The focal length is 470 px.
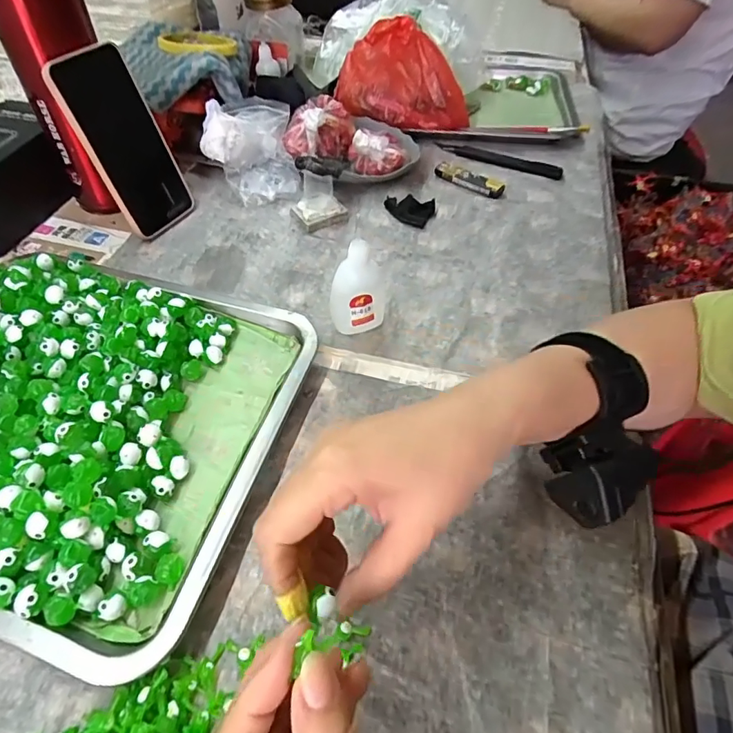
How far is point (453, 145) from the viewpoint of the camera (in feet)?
1.898

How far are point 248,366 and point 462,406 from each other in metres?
0.196

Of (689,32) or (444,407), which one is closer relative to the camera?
(444,407)

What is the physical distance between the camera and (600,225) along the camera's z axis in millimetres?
493

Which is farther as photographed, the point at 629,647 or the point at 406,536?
the point at 629,647

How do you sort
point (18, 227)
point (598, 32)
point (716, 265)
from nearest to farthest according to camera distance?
1. point (18, 227)
2. point (716, 265)
3. point (598, 32)

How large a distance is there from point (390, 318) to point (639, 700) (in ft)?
0.916

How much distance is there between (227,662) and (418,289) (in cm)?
31.5

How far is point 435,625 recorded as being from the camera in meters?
0.266

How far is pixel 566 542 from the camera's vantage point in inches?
11.66

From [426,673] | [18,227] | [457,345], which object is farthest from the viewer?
[18,227]

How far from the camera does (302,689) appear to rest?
0.159 meters

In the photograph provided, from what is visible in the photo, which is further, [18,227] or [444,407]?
[18,227]

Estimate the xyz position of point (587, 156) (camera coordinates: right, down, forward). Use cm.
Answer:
(25.9, -25.3, 58.2)

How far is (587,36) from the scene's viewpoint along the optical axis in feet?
3.050

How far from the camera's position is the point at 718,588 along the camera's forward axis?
1.240 ft

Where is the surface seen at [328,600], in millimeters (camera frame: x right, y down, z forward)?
(-18, 99, 203)

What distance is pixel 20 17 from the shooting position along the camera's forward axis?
35.1cm

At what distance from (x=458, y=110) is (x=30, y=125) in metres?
0.476

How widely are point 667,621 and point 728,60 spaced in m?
1.004

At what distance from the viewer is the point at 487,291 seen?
0.432m

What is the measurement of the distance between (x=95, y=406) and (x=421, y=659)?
243 mm

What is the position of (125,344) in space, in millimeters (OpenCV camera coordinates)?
(-182, -17, 338)
